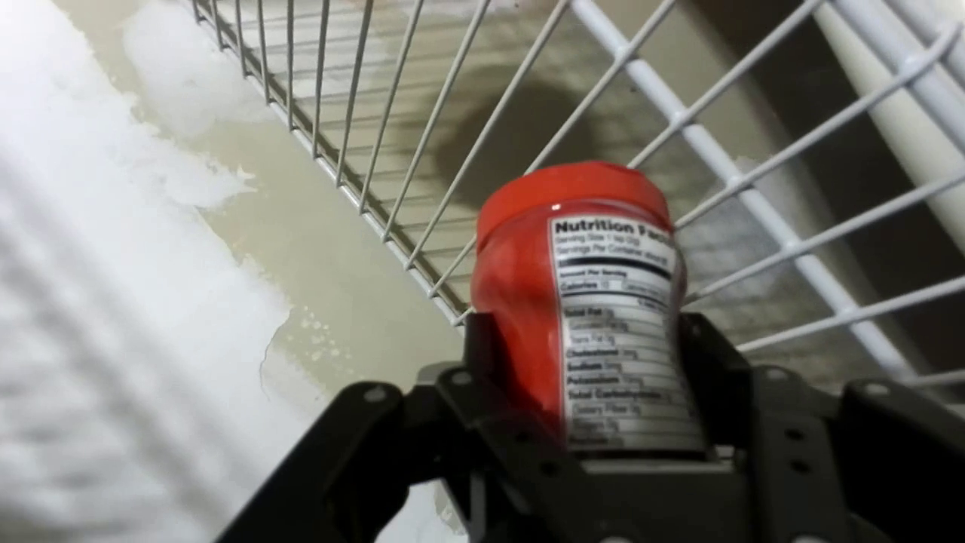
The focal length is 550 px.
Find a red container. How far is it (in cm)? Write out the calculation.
Location: (577, 276)
Edge pixels: (498, 325), (679, 302)
Span in pixels = sqrt((679 - 498)^2 + (325 - 302)^2) = 182 px
Real span: about 4.9 cm
Depth = focal length * real span / span in pixels = 550 * 4.9 / 182 = 14.8 cm
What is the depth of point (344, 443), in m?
0.099
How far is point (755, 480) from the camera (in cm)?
8.8
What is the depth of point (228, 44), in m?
0.391
